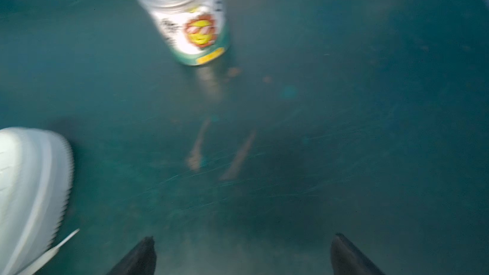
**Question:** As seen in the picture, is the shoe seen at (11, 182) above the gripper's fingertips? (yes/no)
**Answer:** Yes.

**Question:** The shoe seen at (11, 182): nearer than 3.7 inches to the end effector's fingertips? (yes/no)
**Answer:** No.

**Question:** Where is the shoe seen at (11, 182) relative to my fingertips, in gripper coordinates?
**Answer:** 7.4 inches to the left; 1.0 inches down; 2.8 inches forward.

